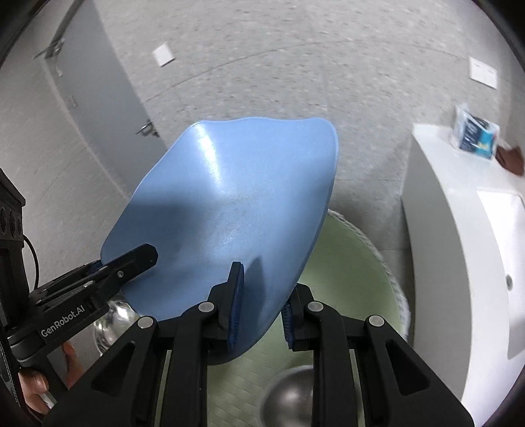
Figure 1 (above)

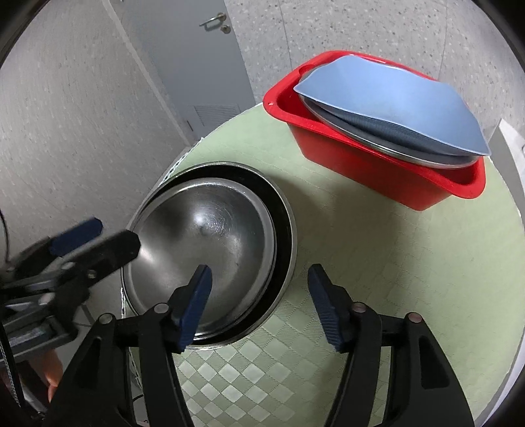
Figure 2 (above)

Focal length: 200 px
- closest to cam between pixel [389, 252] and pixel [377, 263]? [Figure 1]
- pixel [377, 263]
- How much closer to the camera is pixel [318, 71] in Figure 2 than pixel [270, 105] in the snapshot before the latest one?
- 0.481 m
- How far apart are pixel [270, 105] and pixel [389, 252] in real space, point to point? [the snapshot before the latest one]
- 1.082 m
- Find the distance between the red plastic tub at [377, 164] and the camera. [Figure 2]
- 0.143 m
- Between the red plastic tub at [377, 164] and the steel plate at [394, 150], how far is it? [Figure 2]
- 0.039 m
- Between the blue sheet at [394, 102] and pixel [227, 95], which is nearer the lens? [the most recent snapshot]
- the blue sheet at [394, 102]
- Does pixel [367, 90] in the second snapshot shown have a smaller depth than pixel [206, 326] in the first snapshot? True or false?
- false
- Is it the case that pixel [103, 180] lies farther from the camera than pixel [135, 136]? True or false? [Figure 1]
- true
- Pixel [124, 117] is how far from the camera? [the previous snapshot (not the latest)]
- 1.047 m
